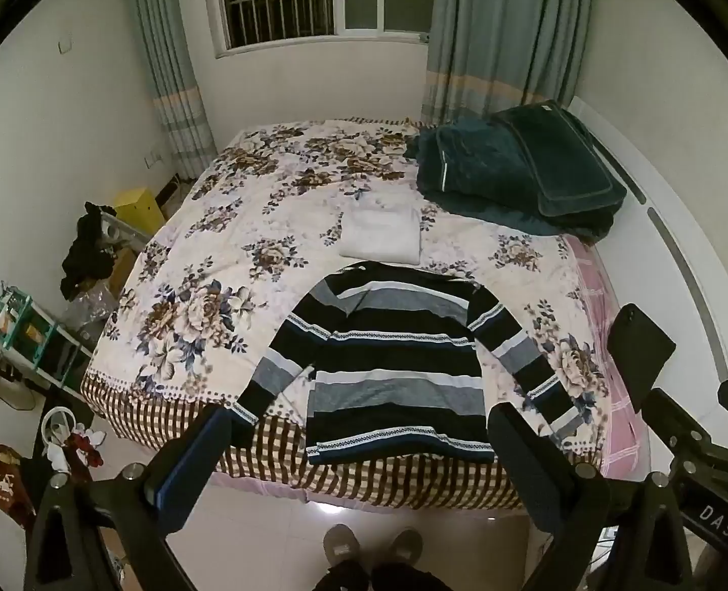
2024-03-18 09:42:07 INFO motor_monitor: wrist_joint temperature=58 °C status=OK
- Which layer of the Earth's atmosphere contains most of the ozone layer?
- The stratosphere
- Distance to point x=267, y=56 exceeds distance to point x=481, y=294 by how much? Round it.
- I'd say 64 centimeters.
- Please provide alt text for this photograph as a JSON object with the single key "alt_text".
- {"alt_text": "A long-sleeved garment laid flat on a floral-covered bed, seen from above between two dark gripper jaws."}
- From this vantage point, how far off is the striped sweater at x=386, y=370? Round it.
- Depth: 76 centimeters.
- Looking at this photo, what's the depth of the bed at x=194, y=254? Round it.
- The bed at x=194, y=254 sits about 105 centimeters away.
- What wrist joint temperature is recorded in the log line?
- 58 °C
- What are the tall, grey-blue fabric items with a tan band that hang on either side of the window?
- Curtains
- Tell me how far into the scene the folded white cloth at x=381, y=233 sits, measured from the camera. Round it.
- It's 98 centimeters away.
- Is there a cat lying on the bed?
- No, there is no cat.
